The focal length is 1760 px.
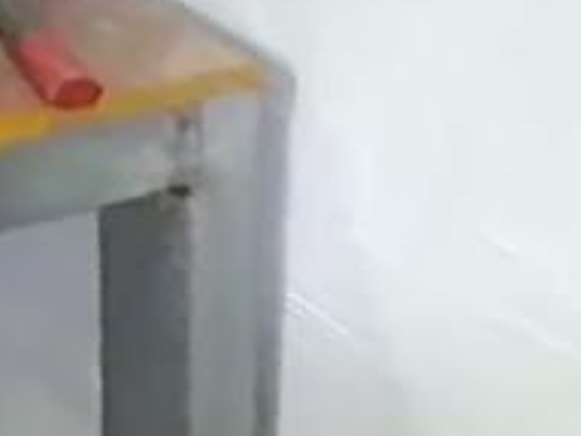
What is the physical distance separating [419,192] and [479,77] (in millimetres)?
78

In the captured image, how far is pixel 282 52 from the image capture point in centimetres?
104.4

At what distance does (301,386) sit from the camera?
1.060m

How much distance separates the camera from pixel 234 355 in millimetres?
1031

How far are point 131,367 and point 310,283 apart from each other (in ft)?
0.380

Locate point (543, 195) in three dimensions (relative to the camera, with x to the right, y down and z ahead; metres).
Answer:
(0.152, -0.014, 1.054)

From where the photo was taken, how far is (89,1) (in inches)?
38.48

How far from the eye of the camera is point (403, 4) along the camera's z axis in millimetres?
1058

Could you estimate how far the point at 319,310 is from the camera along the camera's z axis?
3.452 ft

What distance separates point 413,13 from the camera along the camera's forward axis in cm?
105.8

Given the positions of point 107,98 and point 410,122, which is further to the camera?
point 410,122

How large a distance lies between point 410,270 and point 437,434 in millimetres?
101

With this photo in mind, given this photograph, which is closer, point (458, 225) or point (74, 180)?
point (74, 180)

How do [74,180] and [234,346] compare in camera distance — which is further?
[234,346]

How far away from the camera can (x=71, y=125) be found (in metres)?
0.903

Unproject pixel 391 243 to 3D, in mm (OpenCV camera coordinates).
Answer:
(61, 15, 1053)

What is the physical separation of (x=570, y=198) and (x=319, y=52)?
0.570 feet

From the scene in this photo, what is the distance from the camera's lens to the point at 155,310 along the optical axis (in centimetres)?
100.5

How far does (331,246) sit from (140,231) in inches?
4.42

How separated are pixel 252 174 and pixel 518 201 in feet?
0.560

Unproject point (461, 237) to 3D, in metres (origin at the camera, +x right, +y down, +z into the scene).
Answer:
(0.103, 0.012, 1.054)
